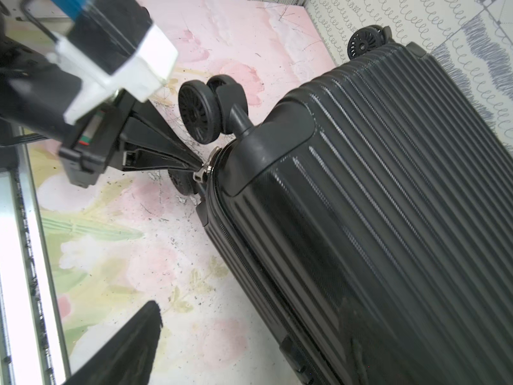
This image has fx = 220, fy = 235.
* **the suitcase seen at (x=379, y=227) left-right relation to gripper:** right
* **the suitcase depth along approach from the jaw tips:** 7 centimeters
